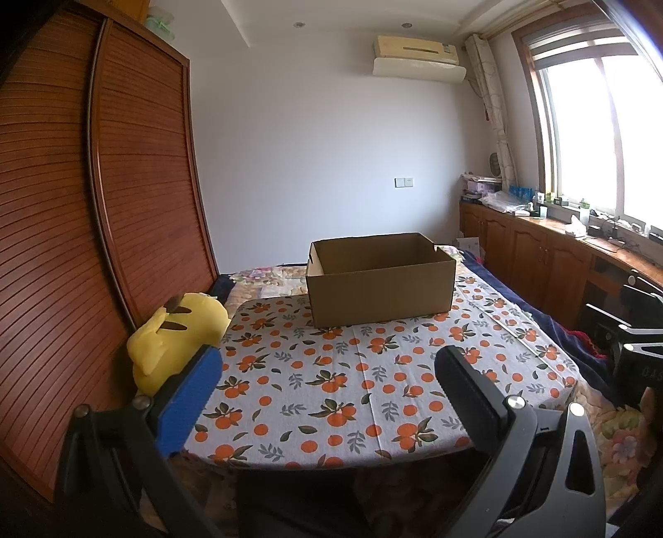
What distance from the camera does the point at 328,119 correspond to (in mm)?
1891

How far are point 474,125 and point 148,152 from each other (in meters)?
2.63

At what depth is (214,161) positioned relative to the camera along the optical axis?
1.97 m

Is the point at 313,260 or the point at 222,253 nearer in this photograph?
the point at 313,260

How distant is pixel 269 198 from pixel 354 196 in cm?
75.4

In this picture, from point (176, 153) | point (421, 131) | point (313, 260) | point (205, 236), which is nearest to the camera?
point (313, 260)

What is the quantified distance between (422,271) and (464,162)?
7.278 ft

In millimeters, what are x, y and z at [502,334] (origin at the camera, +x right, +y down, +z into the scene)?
(346, 120, 414)

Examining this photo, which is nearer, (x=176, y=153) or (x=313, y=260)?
(x=313, y=260)

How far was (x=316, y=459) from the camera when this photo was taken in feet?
0.83

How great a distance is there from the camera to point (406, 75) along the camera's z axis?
1.67 metres

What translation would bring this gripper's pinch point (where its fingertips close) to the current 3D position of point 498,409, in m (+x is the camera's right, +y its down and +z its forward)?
(0.055, 0.010, -0.070)

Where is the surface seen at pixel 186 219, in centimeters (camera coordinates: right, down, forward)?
(-68.2, -26.4, 105.5)

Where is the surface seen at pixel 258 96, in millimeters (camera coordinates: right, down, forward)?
(-620, -1559, 1769)

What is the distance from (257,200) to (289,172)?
381 millimetres

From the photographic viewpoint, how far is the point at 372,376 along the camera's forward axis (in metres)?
0.38

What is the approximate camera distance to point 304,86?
1.76m

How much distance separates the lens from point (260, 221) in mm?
2209

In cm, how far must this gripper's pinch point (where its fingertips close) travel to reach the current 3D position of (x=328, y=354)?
33.3

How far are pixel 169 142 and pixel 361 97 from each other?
1678mm

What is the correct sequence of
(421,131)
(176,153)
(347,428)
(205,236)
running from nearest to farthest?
(347,428) → (176,153) → (205,236) → (421,131)

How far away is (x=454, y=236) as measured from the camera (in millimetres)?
2329

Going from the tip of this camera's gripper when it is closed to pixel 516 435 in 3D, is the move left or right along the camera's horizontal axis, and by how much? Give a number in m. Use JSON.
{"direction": "right", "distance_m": 0.054}

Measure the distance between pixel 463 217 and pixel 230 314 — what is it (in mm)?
2198

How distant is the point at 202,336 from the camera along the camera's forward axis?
65.5 cm

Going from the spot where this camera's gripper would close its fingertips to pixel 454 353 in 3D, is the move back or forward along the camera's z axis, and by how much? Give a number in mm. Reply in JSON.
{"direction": "back", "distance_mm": 36}

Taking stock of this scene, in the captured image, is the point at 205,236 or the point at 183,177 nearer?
the point at 183,177
